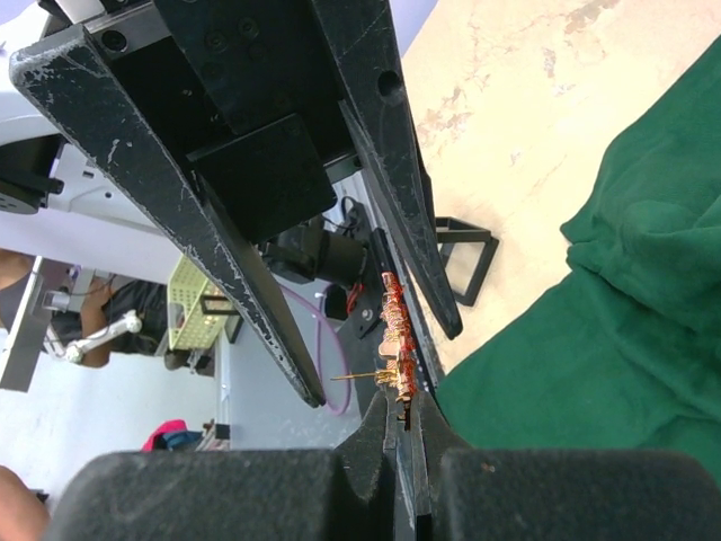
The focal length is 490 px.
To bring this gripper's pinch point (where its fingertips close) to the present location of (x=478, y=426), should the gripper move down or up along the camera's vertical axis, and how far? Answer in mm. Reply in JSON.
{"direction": "down", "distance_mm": 97}

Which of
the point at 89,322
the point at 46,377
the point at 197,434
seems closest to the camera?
the point at 197,434

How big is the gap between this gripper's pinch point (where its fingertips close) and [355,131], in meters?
0.082

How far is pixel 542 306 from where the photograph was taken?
383 mm

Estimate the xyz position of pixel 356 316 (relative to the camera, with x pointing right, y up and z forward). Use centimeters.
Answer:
(-0.3, -5.8, 62.5)

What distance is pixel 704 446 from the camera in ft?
0.835

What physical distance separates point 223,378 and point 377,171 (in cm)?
95.7

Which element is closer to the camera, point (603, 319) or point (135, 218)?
point (603, 319)

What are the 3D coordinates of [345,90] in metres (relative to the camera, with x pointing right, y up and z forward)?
(-0.004, 0.053, 0.146)

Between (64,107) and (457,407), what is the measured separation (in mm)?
386

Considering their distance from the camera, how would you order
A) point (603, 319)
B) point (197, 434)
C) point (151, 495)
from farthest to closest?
point (197, 434) > point (603, 319) > point (151, 495)

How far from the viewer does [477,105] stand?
1.751ft

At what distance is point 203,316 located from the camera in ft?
3.596

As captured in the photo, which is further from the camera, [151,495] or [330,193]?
[330,193]

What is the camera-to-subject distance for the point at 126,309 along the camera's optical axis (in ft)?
6.215

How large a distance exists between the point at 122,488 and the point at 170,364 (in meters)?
2.282

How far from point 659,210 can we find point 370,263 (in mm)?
428

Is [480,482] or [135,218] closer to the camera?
[480,482]

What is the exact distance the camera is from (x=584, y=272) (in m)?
0.318

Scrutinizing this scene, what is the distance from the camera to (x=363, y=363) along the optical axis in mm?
591

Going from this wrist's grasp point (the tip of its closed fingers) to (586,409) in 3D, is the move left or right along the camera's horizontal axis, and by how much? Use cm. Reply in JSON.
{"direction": "right", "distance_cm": 14.5}

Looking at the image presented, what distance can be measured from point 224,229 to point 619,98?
0.352m

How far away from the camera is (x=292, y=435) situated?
697 millimetres

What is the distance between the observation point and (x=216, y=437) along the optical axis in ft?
2.969

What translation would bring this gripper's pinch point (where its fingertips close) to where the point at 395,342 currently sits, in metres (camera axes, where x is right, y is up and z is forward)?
(-0.003, 0.017, -0.002)

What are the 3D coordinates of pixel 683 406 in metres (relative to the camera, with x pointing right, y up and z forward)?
(0.188, -0.079, 0.264)

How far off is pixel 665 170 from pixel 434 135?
0.359m
